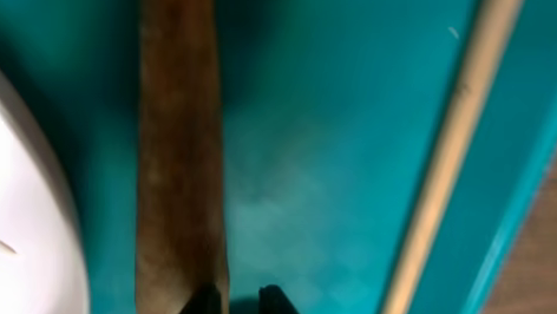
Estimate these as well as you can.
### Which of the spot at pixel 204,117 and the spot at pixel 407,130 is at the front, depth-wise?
the spot at pixel 204,117

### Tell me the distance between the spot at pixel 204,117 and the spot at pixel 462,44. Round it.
roughly 7 cm

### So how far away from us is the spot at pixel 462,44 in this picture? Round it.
roughly 10 cm

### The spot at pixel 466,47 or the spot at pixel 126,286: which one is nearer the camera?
the spot at pixel 466,47

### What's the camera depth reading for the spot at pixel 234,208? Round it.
roughly 11 cm

